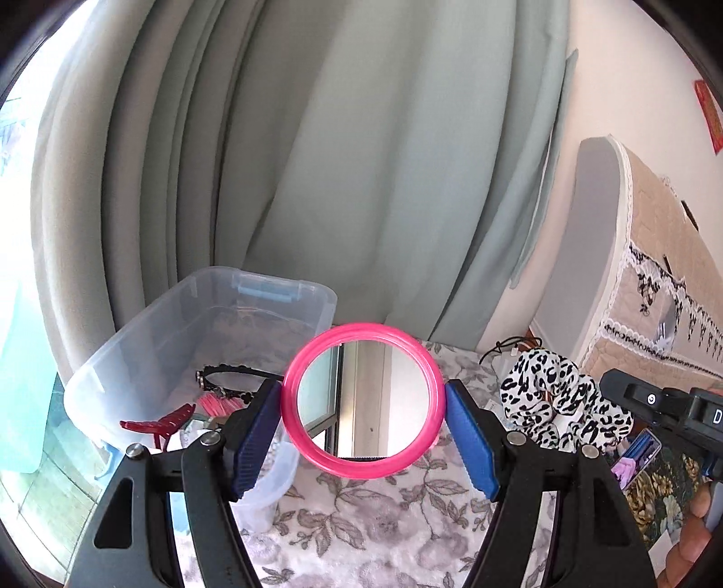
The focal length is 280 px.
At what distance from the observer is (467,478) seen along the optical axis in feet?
1.011

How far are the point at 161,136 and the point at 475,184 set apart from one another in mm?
498

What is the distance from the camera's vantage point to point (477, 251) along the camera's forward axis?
1.617ft

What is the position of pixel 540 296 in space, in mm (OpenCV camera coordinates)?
(398, -21, 518)

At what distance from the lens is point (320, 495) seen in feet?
0.864

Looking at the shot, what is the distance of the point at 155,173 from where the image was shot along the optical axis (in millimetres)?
298

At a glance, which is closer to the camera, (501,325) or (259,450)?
(259,450)

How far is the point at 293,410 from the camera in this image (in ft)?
0.349

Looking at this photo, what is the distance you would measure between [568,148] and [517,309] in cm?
36.9

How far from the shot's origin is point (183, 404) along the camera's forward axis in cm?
32.1

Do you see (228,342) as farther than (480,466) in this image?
Yes

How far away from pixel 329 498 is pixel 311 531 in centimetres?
5.0

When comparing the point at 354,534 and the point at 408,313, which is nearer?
the point at 354,534

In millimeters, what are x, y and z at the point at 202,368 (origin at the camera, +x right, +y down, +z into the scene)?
(-252, 100, 389)

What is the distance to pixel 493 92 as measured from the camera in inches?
12.34

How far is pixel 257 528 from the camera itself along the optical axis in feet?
0.666

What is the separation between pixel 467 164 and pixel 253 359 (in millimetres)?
481

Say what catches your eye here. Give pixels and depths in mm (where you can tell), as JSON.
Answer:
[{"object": "black-and-white spotted scrunchie", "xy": [561, 398]}, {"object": "grey-green curtain", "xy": [343, 158]}, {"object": "black headband", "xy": [230, 375], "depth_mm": 395}, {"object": "clear plastic container", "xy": [203, 312]}, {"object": "round pink-rimmed mirror", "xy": [363, 400]}, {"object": "floral-covered tabletop", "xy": [374, 529], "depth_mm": 233}]
